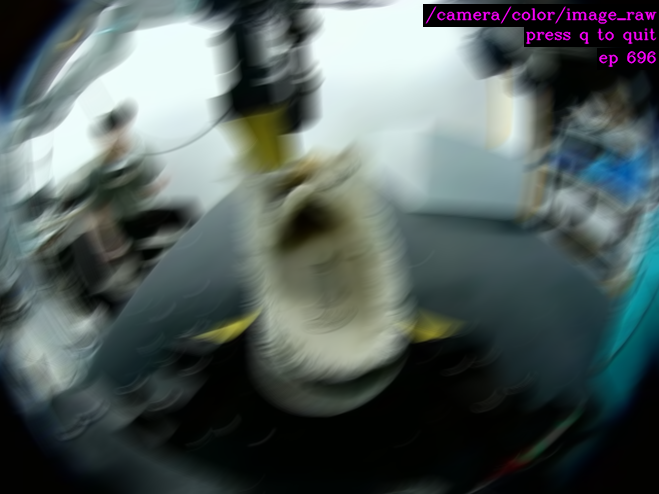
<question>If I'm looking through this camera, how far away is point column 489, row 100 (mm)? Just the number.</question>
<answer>1198</answer>
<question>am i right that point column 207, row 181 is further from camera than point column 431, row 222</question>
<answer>yes</answer>
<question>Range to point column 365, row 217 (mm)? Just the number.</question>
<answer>112</answer>
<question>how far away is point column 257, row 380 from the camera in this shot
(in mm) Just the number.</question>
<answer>90</answer>
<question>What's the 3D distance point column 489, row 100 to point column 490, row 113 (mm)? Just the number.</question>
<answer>130</answer>
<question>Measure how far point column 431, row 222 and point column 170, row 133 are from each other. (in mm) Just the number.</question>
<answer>1814</answer>
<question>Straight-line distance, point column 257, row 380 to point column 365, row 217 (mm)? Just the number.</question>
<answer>101</answer>
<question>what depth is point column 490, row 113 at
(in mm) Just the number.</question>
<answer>1258</answer>
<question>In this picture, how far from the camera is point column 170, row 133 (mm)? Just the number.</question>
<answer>1161</answer>
